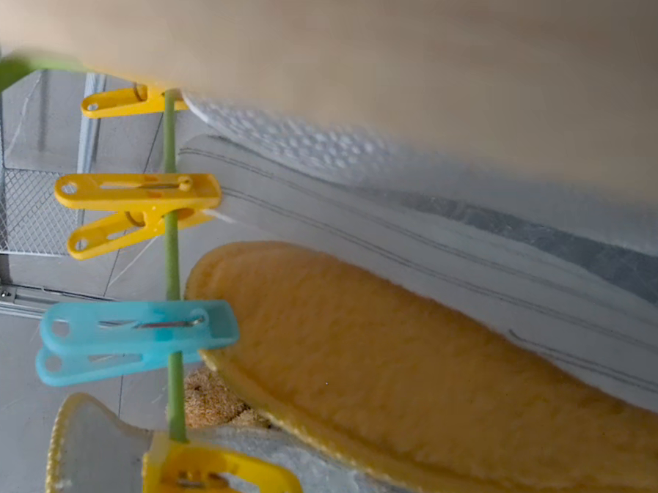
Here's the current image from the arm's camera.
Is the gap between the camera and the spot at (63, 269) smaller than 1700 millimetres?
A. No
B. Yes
B
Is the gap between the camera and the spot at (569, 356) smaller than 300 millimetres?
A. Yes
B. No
A
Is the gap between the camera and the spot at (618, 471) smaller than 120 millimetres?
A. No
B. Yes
A
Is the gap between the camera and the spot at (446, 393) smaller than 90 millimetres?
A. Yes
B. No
B
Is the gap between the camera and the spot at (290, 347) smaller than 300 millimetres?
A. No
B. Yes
B
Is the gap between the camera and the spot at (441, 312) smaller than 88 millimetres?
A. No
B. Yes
A
